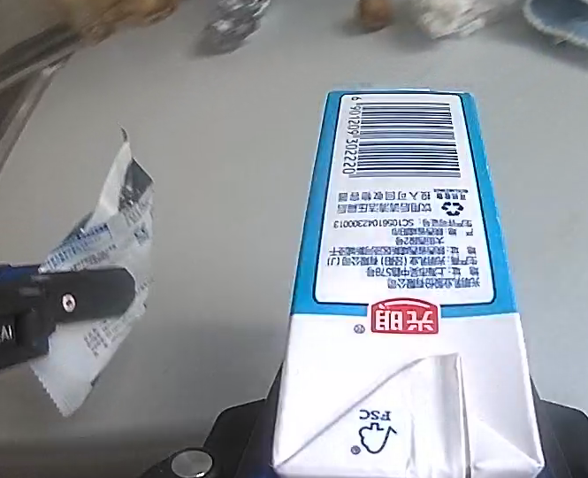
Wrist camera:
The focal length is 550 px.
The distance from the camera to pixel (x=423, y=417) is eight centimetres.
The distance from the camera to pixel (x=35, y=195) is forty-five centimetres.
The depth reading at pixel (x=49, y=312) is fifteen centimetres.
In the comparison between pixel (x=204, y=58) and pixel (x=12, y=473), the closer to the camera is pixel (x=12, y=473).
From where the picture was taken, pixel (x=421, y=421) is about eight centimetres away.
